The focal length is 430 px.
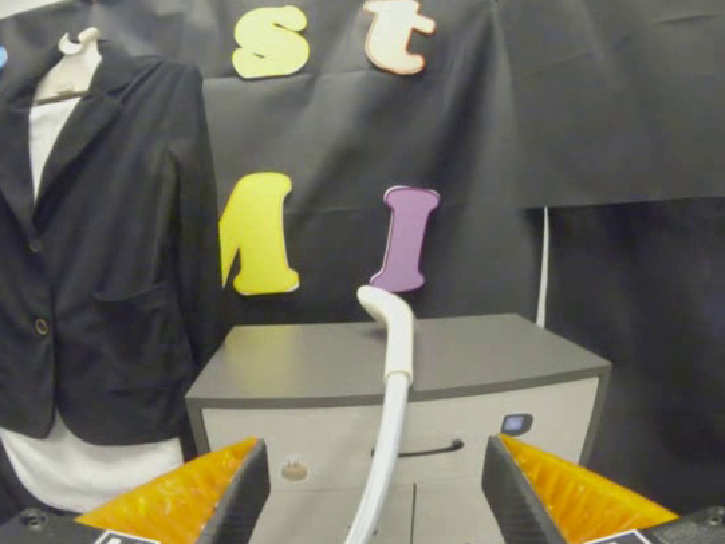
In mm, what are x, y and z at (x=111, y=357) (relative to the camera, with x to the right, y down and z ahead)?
(-332, 127, 490)

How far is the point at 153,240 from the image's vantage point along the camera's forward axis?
19.61 inches

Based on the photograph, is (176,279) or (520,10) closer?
(176,279)

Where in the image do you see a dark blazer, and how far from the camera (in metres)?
(90, 256), 0.478 metres

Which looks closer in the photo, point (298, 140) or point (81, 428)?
point (81, 428)

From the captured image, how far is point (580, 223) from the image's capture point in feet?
3.011

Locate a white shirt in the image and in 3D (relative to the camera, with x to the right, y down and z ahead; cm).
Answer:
[83, 469], at (-42.7, 33.9, 48.0)

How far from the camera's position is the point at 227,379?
0.509m

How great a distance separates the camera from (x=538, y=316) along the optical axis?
111.2cm

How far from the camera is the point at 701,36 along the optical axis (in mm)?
402

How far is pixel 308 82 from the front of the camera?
95.7cm

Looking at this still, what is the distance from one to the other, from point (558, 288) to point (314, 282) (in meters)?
0.615

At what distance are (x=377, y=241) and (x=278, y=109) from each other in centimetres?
44.3

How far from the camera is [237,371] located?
1.762ft

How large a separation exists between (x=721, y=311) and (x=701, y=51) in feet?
1.630

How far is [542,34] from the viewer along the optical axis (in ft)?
2.690

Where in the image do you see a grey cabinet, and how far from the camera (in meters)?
(479, 353), 0.601 meters

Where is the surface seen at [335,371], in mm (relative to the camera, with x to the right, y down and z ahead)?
(-35, 148, 545)

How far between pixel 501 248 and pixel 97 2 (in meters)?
1.417

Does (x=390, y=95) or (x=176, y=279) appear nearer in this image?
(x=176, y=279)
